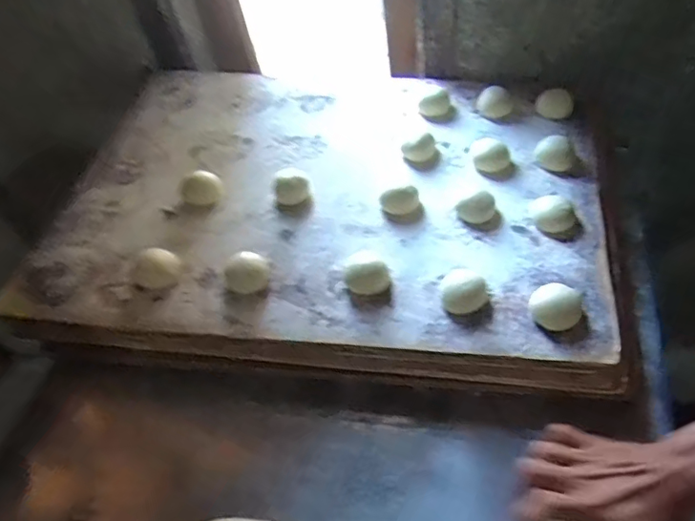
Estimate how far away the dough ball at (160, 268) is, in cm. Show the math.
Edges: (132, 268), (182, 268)
Real size ≈ 5.0 cm
Apparent size = 182 - 132 = 50 px
Focal length ≈ 560 px
Distance = focal length × real size / apparent size = 560 × 5.0 / 50 = 56.0 cm
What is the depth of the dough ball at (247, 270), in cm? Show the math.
Edges: (223, 272), (270, 272)
Real size ≈ 4.6 cm
Apparent size = 270 - 223 = 47 px
Distance = focal length × real size / apparent size = 560 × 4.6 / 47 = 54.8 cm
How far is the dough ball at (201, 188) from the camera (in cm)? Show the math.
Edges: (179, 188), (223, 188)
Real size ≈ 5.0 cm
Apparent size = 223 - 179 = 44 px
Distance = focal length × real size / apparent size = 560 × 5.0 / 44 = 63.6 cm
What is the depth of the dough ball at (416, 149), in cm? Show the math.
Edges: (400, 149), (436, 149)
Real size ≈ 4.2 cm
Apparent size = 436 - 400 = 36 px
Distance = focal length × real size / apparent size = 560 × 4.2 / 36 = 65.3 cm
